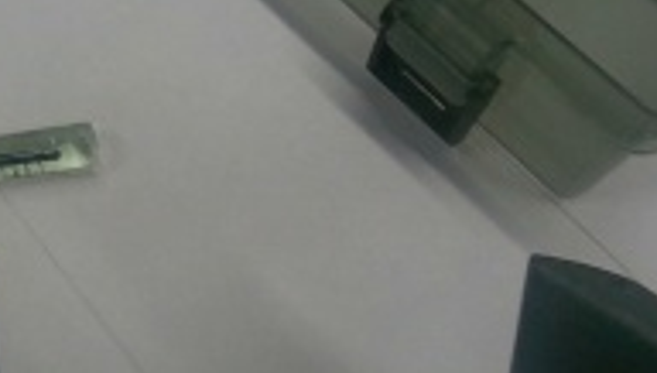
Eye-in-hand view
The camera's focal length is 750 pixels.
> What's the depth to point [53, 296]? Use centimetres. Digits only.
15.4
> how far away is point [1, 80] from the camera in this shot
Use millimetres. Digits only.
172
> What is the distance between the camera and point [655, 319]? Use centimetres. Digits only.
8.5
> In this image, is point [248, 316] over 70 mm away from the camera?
Yes
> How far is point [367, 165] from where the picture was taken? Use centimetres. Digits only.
17.2
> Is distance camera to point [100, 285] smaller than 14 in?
Yes
